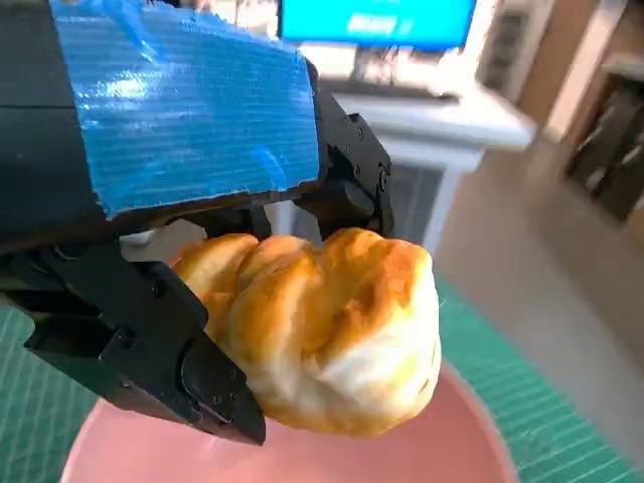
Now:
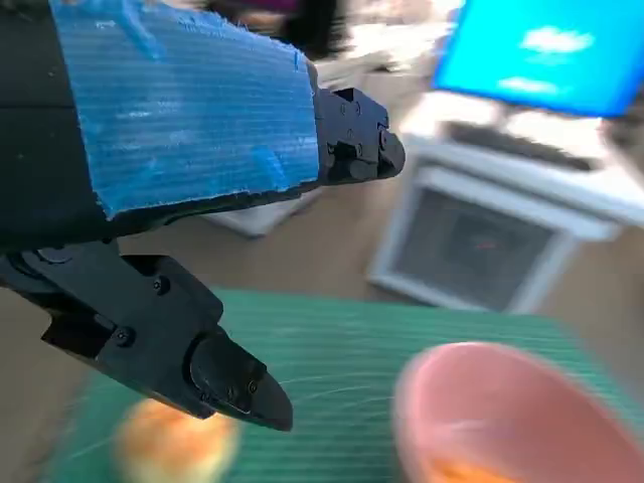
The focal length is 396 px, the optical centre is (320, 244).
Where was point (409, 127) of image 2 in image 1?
hidden
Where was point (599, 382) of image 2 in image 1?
[464, 311]
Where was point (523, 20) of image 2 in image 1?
out of view
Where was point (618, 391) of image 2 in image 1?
[484, 315]
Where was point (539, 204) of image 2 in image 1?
[412, 145]
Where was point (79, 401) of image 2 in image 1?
out of view
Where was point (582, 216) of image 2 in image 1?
[454, 149]
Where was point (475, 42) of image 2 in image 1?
out of view
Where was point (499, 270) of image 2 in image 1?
[396, 222]
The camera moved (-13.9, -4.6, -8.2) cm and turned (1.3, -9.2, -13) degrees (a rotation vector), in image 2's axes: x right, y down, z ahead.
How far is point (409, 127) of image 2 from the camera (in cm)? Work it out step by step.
Same point in image 1: hidden, so can't triangulate
Depth by eye ≈ 105.2 cm
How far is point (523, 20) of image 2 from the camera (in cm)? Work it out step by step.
Same point in image 1: out of view, so can't triangulate
Depth by eye ≈ 88.8 cm
